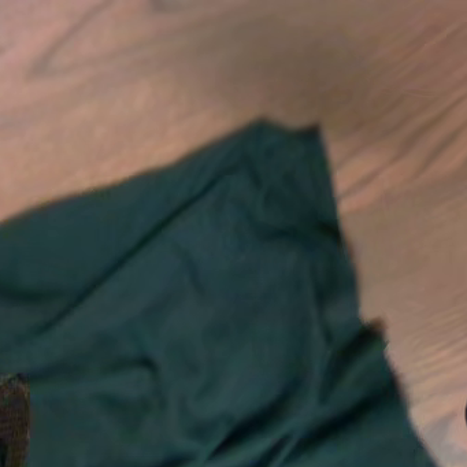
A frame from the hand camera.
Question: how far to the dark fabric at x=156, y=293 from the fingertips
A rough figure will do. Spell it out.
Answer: three hundred five millimetres

